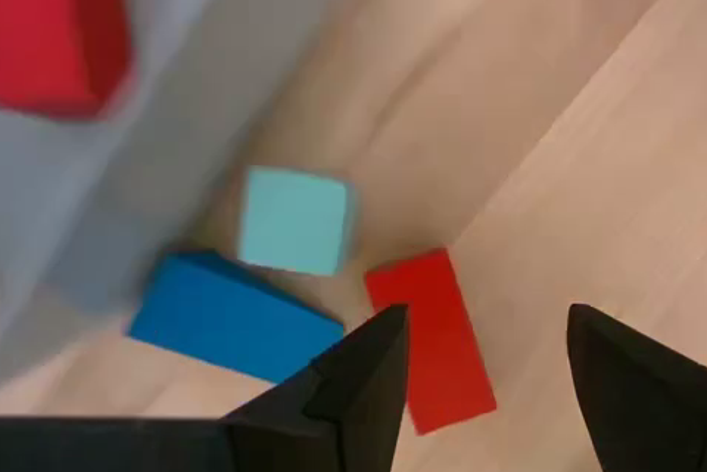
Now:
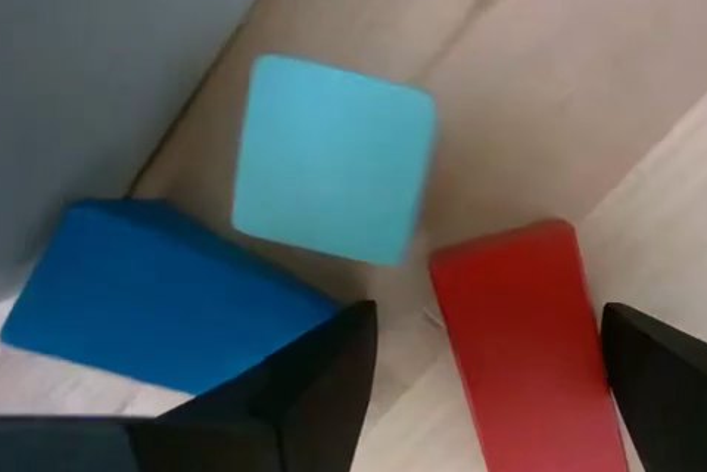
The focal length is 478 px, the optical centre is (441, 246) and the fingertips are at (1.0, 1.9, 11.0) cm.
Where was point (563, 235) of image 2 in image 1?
[441, 256]
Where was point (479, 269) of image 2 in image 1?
[389, 277]
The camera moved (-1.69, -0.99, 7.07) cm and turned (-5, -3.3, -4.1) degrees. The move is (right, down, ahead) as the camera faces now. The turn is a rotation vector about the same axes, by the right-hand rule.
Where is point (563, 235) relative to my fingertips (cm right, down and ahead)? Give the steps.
In image 1: (441, 256)
Lens distortion: small
Without the rotation = (441, 256) rotated by (5, 3.3, 4.1) degrees = (469, 215)
Shift in x = 469 - 563 = -94 px
Pixels from centre = 469 - 441 = 28 px
Depth = (focal length * move right - pixels from centre * move ahead) / shift = (478 * (-1.69) - 28 * 7.07) / (-94) = (-807.82 - 197.96) / (-94) = -1005.78 / (-94) = 10.7 cm
Right of the camera = (x - centre x) * depth / focal length = (563 - 441) * 10.7 / 478 = 2.7 cm
Down from the camera = (y - centre y) * depth / focal length = (235 - 246) * 10.7 / 478 = -0.2 cm
From the fingertips = (right, down, depth) - fingertips = (2.7, -0.2, 10.7) - (1.0, 1.9, 11.0) = (1.7, -2.1, -0.3) cm
Between the fingers? no
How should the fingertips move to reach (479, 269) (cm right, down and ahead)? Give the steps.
In image 1: (389, 277)
Lens distortion: small
Without the rotation = (389, 277) rotated by (5, 3.3, 4.1) degrees = (416, 232)
Shift in x = 416 - 479 = -63 px
Pixels from centre = 416 - 441 = -25 px
Depth = (focal length * move right - pixels from centre * move ahead) / shift = (478 * (-1.69) - (-25) * 7.07) / (-63) = (-807.82 - (-176.75)) / (-63) = -631.07 / (-63) = 10.0 cm
Right of the camera = (x - centre x) * depth / focal length = (479 - 441) * 10.0 / 478 = 0.8 cm
Down from the camera = (y - centre y) * depth / focal length = (269 - 246) * 10.0 / 478 = 0.5 cm
From the fingertips = (right, down, depth) - fingertips = (0.8, 0.5, 10.0) - (1.0, 1.9, 11.0) = (-0.2, -1.4, -1.0) cm
Between the fingers? maybe
